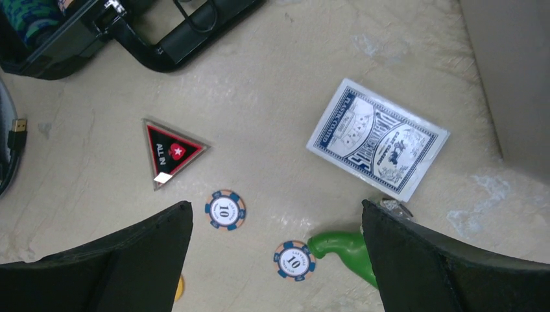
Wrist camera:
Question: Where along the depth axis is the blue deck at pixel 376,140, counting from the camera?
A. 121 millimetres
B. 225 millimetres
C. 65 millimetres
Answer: B

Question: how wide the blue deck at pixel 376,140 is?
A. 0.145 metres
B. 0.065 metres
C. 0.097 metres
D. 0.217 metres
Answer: B

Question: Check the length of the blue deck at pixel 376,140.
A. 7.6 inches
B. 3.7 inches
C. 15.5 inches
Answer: B

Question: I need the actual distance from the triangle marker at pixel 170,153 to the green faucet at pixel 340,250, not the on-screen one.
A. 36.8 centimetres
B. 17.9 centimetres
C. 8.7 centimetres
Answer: B

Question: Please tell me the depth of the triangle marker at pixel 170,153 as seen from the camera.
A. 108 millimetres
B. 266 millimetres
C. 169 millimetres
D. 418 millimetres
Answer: B

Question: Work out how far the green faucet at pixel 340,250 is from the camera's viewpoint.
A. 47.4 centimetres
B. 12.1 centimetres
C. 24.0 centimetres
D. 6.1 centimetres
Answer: C

